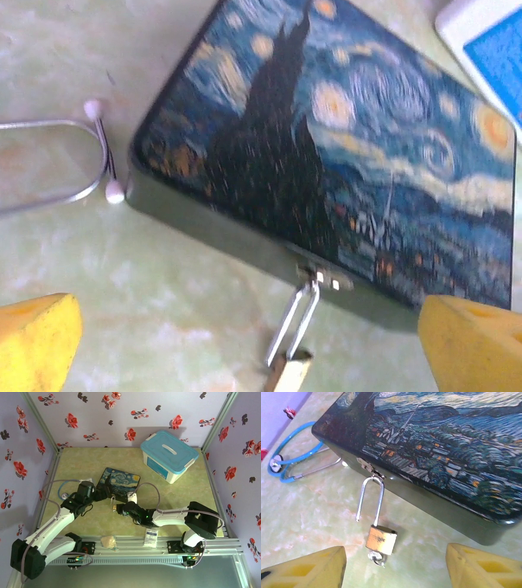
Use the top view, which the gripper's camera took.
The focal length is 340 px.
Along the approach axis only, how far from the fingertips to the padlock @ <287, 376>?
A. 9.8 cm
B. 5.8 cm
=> B
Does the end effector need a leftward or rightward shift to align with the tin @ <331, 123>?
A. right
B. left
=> A
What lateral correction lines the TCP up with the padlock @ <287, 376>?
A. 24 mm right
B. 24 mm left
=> A
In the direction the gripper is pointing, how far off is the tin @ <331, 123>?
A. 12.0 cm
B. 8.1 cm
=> A
